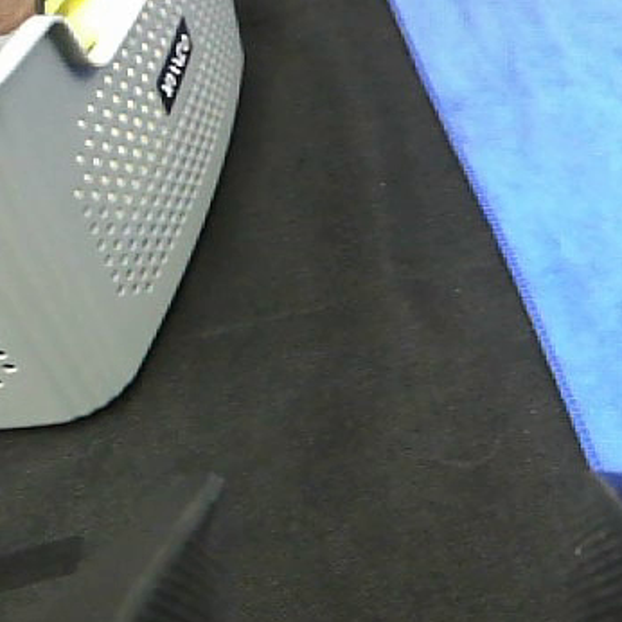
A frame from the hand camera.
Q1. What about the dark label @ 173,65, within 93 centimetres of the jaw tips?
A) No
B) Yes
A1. B)

